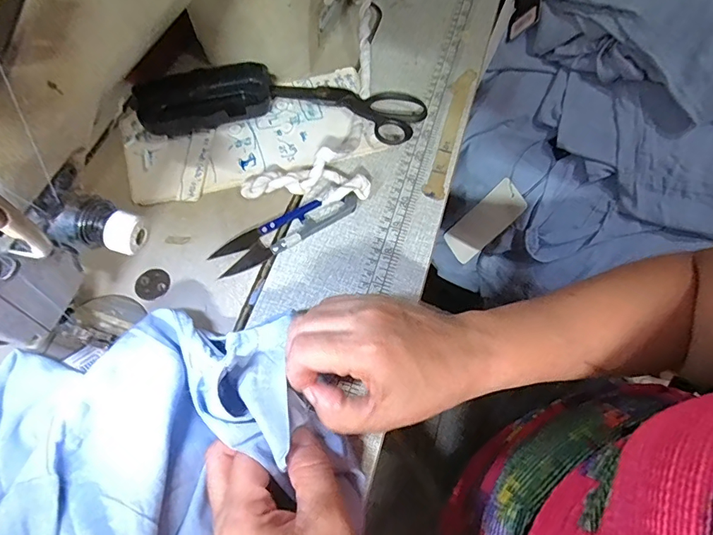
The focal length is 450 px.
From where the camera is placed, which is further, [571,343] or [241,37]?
[241,37]

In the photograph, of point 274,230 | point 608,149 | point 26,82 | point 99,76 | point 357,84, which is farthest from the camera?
point 608,149

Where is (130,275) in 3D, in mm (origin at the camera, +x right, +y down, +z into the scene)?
(-166, 6, 335)

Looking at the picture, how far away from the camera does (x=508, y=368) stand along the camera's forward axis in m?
0.269

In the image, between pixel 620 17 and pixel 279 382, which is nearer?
pixel 279 382

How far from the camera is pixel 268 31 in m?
0.377

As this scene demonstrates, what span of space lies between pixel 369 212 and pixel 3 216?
252 millimetres

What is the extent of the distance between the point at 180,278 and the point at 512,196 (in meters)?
0.377

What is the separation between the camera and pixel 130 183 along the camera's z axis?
1.198 ft

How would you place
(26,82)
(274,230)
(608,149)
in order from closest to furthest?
(26,82) → (274,230) → (608,149)

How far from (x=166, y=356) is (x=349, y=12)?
0.395 meters

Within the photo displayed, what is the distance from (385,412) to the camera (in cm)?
24.8

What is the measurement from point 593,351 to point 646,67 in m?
0.323

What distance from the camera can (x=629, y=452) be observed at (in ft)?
0.792

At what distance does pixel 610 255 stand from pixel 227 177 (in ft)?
1.380

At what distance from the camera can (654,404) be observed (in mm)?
351

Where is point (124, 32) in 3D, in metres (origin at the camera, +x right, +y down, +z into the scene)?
(-0.101, -0.102, 0.197)

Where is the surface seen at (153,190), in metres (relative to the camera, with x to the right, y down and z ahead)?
(-0.162, -0.062, 0.362)

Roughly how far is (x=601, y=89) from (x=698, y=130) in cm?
10.0

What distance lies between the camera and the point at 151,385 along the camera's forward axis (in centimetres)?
26.0

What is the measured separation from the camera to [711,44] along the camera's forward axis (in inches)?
16.26

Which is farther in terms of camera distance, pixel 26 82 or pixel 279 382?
pixel 279 382

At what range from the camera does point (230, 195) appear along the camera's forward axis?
14.45 inches
